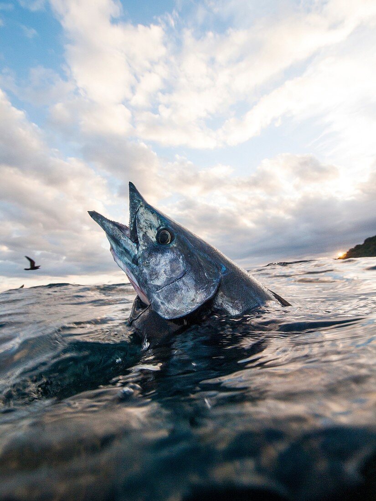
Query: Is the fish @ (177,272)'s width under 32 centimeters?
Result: yes
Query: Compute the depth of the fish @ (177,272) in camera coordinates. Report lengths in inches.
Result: 19.8 inches
